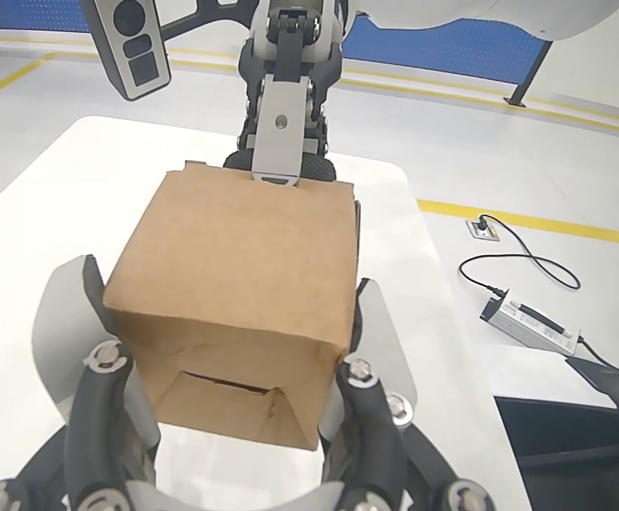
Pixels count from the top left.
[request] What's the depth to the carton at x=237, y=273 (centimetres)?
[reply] Approximately 10.7 cm.
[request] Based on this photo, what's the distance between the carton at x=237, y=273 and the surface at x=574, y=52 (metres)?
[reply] Approximately 3.858 m.
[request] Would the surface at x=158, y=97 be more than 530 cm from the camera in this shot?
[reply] No.
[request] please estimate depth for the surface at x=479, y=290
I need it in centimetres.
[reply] Approximately 142.2 cm.
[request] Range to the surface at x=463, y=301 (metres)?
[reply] Approximately 1.368 m.
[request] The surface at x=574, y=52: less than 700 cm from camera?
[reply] Yes.
